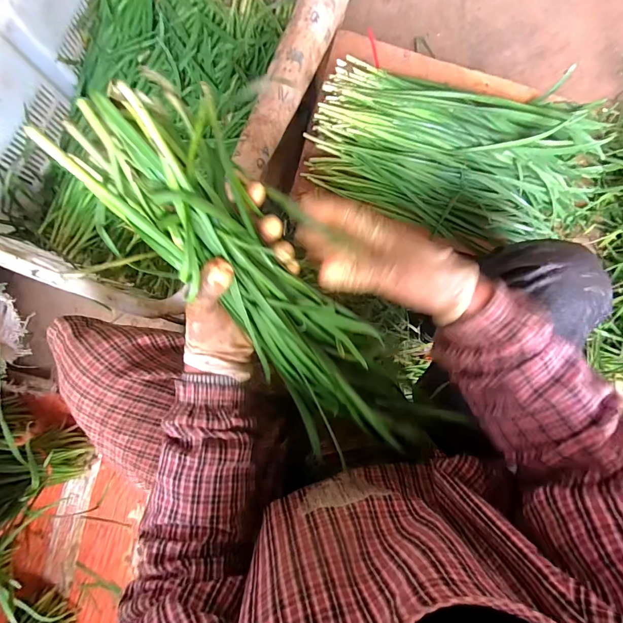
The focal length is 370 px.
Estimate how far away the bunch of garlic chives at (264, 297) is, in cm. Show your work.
Edge pixels: (100, 93), (413, 441)
True size ≈ 42.6 cm
Size in pixels = √((413 − 100)² + (441 − 93)²) = 468 px
Depth = focal length × true size / size in pixels = 370 × 42.6 / 468 = 33.7 cm
